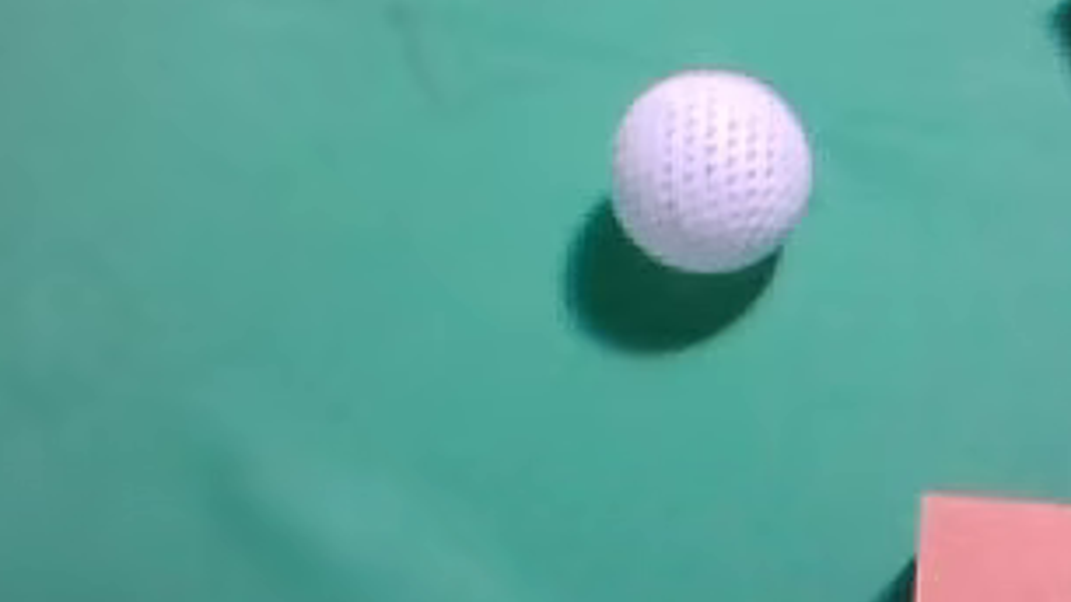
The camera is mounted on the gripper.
Q1. The ball less wide than 0.7 inches?
A1. Nope

